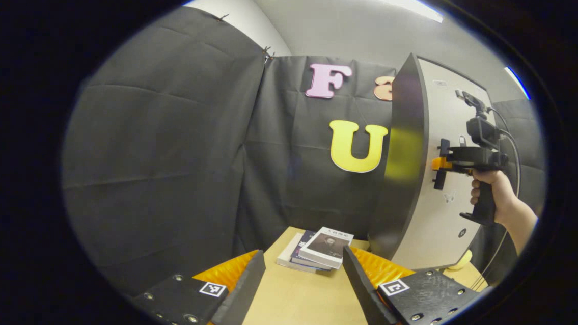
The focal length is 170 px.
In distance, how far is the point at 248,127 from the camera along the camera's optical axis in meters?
1.050

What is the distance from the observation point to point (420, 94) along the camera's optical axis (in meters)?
0.334

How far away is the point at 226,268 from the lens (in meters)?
0.096

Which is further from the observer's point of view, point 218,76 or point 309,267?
point 218,76

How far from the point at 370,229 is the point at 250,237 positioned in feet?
2.623

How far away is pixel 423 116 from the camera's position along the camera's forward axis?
0.332 m

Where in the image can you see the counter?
[303,308]

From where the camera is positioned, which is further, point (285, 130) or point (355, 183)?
point (285, 130)

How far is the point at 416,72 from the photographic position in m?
0.330

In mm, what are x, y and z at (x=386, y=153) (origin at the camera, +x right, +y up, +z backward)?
(575, 69, -837)

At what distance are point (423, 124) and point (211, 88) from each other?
39.16 inches

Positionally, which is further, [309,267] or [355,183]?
[355,183]

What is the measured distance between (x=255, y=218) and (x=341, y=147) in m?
0.743

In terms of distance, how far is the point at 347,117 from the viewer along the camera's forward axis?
94.9 centimetres

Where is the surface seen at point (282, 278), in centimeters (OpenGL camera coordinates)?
(-3.8, -51.3, -48.1)

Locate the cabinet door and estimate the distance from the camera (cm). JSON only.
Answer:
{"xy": [434, 194], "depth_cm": 31.2}

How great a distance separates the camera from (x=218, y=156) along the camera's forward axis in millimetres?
829

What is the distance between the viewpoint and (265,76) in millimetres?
1089

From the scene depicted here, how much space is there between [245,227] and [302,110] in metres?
0.980
